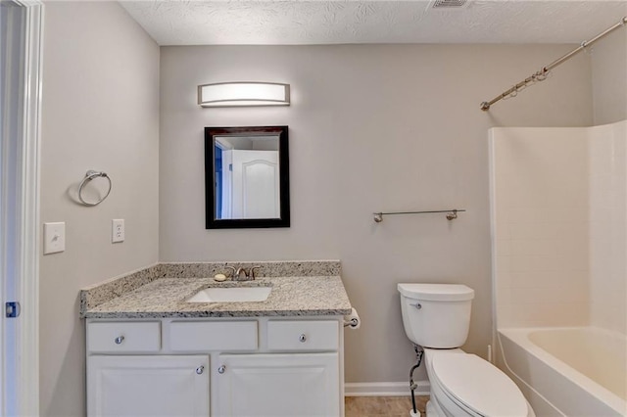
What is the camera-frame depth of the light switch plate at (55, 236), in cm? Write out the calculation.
Edge pixels: (54, 222), (54, 253)
True size across the view ≈ 11.8 cm
Apparent size = 253 − 222 = 31 px
Focal length ≈ 310 px
Depth = focal length × true size / apparent size = 310 × 11.8 / 31 = 118.0 cm
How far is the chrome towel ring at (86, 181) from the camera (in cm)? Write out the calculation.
Edge pixels: (94, 170), (94, 206)
True size across the view ≈ 15.6 cm
Apparent size = 206 − 170 = 36 px
Depth = focal length × true size / apparent size = 310 × 15.6 / 36 = 134.3 cm
